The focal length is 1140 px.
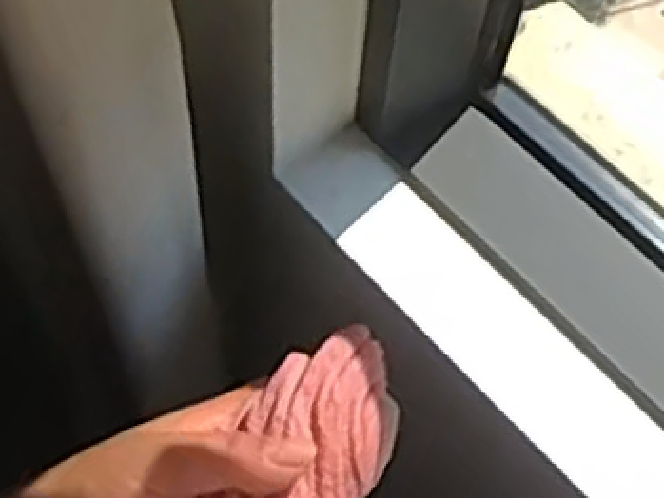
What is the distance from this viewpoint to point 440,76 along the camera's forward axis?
2.596 feet

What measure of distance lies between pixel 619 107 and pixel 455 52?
17.4cm

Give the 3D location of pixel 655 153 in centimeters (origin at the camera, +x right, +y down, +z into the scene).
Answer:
(24.1, -7.3, 86.5)

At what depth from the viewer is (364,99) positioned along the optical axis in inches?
31.15

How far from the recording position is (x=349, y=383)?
0.41m

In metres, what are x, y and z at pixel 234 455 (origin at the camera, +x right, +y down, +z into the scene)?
(-0.033, 0.069, 0.388)

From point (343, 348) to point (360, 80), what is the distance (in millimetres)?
391

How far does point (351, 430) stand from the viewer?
408 millimetres

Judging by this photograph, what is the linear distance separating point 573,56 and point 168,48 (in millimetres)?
419

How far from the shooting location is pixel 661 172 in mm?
855

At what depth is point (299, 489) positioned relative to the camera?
1.302ft

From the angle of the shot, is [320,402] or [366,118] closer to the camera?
[320,402]

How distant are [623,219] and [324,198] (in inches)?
7.89

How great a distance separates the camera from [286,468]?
38.9 cm

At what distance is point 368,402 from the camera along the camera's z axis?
0.41 metres

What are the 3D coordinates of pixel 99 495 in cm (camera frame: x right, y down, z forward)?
(-7.9, 8.3, 39.0)

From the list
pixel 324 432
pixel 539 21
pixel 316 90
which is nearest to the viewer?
pixel 324 432

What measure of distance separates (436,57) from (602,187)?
14.1 centimetres

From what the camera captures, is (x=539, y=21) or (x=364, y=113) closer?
(x=364, y=113)

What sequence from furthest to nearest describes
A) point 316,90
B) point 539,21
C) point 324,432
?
point 539,21
point 316,90
point 324,432

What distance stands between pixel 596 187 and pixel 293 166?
207 millimetres

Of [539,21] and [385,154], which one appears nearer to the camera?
[385,154]

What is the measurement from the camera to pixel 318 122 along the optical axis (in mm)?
796
